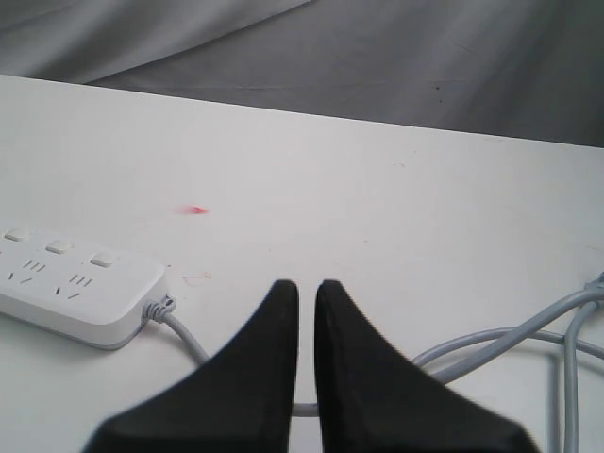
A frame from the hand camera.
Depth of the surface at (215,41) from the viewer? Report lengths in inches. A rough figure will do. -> Approximately 45 in.
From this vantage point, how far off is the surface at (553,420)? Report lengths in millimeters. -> Approximately 295 mm.
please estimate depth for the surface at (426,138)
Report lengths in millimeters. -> Approximately 650 mm.
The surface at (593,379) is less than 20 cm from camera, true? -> Nope.
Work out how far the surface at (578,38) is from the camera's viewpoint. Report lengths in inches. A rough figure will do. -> Approximately 39 in.
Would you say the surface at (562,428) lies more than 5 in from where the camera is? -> Yep.
